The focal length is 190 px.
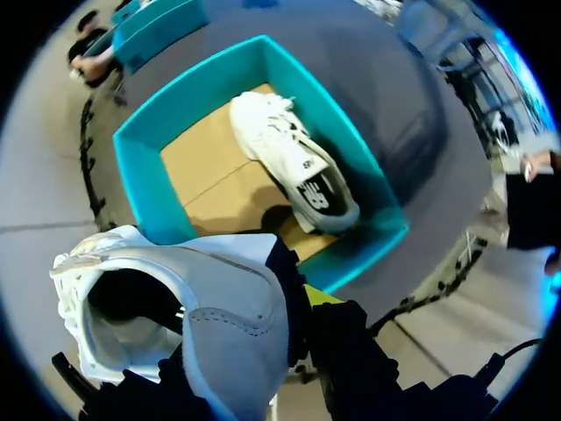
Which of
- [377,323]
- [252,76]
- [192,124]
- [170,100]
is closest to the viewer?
[170,100]

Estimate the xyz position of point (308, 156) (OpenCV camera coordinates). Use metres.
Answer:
(0.039, -0.078, 0.239)

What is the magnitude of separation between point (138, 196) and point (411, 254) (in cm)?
53.8

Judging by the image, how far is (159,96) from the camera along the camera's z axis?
201mm

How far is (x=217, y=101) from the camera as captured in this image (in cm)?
30.6

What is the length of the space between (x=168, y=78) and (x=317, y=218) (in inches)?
20.61

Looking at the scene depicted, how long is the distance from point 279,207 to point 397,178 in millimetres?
263

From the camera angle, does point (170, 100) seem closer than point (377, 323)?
Yes

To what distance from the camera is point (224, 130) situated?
330mm

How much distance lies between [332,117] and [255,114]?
0.117m

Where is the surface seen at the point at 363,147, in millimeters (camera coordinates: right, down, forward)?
(101, -80, 195)

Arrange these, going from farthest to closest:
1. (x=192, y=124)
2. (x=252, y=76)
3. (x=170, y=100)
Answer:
1. (x=192, y=124)
2. (x=252, y=76)
3. (x=170, y=100)

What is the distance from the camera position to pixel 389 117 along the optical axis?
1.089ft

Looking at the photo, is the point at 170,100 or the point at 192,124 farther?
the point at 192,124

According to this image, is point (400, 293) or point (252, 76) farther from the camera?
point (400, 293)

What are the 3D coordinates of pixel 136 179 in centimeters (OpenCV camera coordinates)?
(-22.0, -5.5, 22.0)

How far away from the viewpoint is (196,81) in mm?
222

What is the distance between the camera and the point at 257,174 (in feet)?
1.089

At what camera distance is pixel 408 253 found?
1.115 ft

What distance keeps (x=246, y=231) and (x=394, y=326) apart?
4.176 ft

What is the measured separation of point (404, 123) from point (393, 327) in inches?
49.69

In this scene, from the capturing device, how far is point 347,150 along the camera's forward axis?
9.15 inches

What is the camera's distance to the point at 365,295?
0.342m
